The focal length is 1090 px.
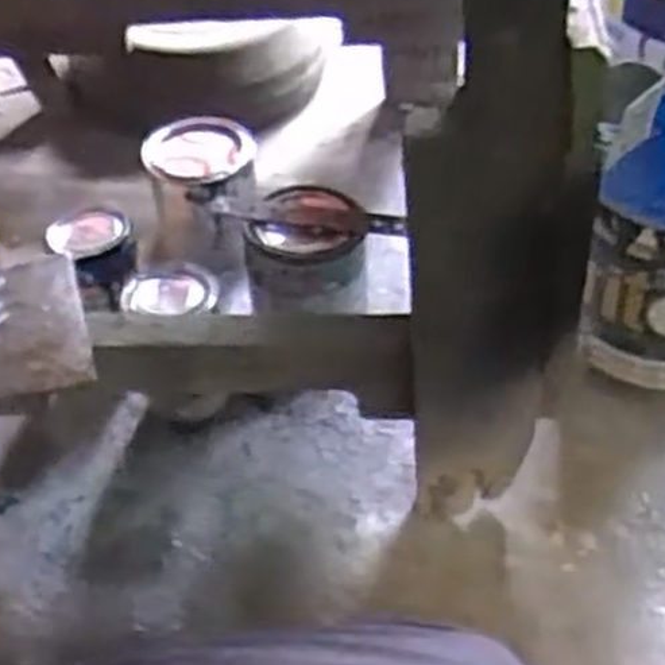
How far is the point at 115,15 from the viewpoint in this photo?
1092mm

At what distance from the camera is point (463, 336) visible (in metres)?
0.70

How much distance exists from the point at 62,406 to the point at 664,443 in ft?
1.64

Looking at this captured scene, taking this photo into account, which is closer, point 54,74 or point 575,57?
point 575,57

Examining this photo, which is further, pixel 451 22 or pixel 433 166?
pixel 451 22

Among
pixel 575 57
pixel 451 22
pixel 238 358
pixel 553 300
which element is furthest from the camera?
pixel 451 22

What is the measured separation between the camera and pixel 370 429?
90.9 centimetres

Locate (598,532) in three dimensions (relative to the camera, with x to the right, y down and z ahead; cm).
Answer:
(20.5, 15.4, 83.5)

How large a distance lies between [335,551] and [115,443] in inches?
8.11

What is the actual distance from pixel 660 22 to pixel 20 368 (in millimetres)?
474

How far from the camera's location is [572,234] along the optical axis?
1.996 feet

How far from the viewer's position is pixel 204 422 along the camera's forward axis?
90.9 cm

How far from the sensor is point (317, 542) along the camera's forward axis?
2.769 feet

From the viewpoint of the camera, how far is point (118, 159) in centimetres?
122.2

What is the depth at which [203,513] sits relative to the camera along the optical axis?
2.838ft

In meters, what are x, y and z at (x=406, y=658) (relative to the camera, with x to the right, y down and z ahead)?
(0.035, 0.151, 0.510)

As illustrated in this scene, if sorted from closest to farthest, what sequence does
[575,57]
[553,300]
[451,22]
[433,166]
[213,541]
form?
[575,57]
[433,166]
[553,300]
[213,541]
[451,22]

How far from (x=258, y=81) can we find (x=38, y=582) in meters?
0.59

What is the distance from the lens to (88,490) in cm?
88.2

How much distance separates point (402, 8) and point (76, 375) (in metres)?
0.56

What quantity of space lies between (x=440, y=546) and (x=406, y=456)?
0.08 m

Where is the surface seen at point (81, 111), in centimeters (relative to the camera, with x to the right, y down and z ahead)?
(-27.6, -24.5, 120.3)
